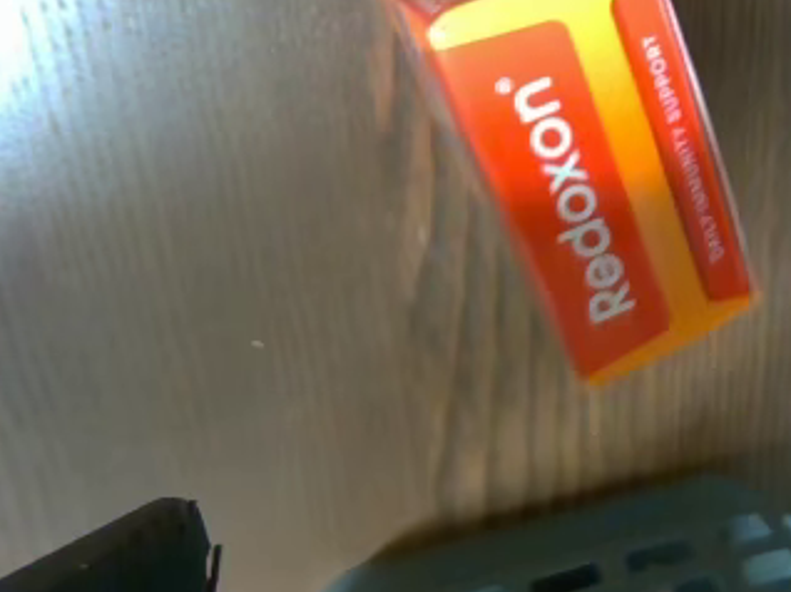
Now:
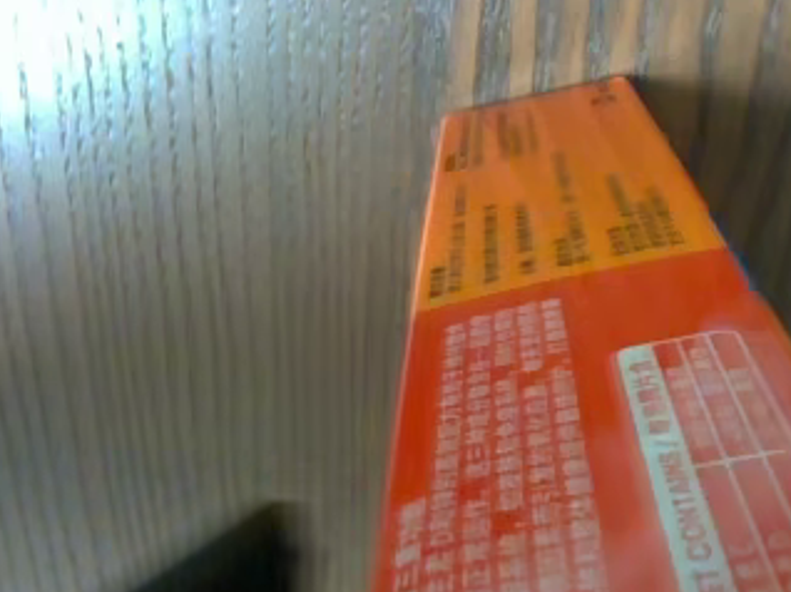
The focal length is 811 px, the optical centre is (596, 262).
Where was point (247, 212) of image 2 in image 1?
[258, 66]
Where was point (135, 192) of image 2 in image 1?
[181, 64]
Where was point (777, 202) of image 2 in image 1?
hidden
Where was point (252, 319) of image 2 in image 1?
[272, 146]
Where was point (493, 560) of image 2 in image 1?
moved
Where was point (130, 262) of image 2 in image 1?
[184, 116]
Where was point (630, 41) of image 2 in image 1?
out of view
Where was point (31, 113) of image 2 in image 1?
[107, 17]
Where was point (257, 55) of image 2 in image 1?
out of view
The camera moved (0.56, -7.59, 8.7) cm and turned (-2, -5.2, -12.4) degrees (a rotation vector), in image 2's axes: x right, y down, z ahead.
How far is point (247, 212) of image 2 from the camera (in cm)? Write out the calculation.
Match in image 1: (258, 66)
Lens distortion: small
Without the rotation = (258, 66) rotated by (2, 5.2, 12.4) degrees = (389, -17)
Parallax in y = -17 − 212 = -229 px
Pixels from centre = -17 − 262 = -279 px
Depth = (focal length × move down − pixels from centre × move ahead) / parallax = (811 × (-7.59) − (-279) × 8.7) / (-229) = (-6155.49 − (-2427.3)) / (-229) = -3728.19 / (-229) = 16.3 cm
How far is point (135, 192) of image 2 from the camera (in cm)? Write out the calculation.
Match in image 1: (181, 64)
Lens distortion: small
Without the rotation = (181, 64) rotated by (2, 5.2, 12.4) degrees = (318, -33)
Parallax in y = -33 − 192 = -225 px
Pixels from centre = -33 − 262 = -295 px
Depth = (focal length × move down − pixels from centre × move ahead) / parallax = (811 × (-7.59) − (-295) × 8.7) / (-225) = (-6155.49 − (-2566.5)) / (-225) = -3588.99 / (-225) = 16.0 cm
